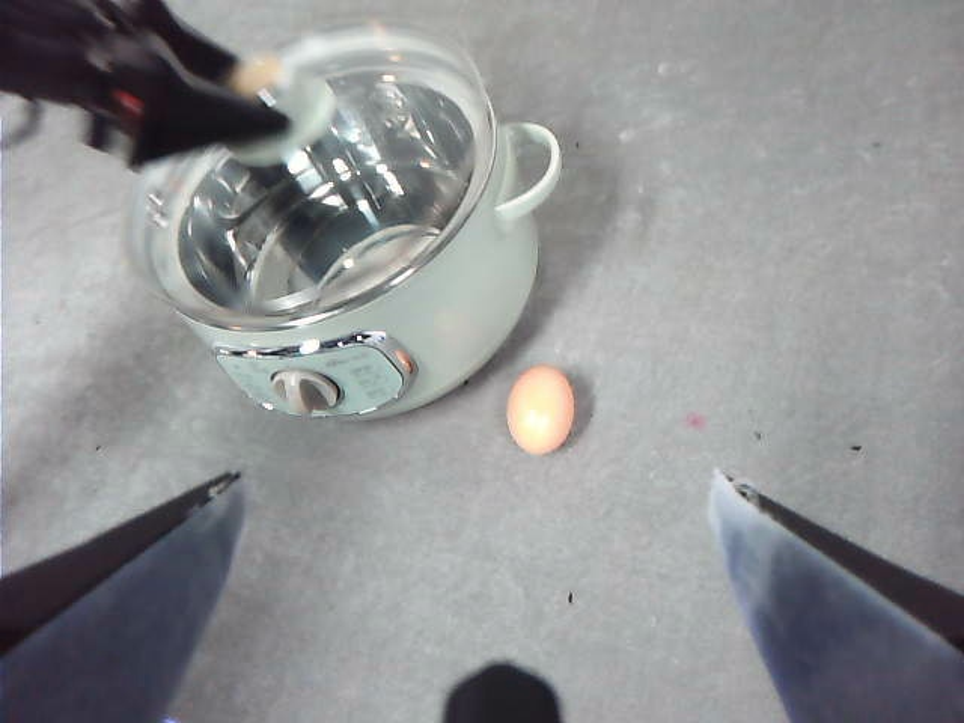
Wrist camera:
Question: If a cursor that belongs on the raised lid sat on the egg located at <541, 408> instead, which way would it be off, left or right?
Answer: right

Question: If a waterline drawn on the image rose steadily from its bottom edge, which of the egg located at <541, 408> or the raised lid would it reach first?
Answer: the egg

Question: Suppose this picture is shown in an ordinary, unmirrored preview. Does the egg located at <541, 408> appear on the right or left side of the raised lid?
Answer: right

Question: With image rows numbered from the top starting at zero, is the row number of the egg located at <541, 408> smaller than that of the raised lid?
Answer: no

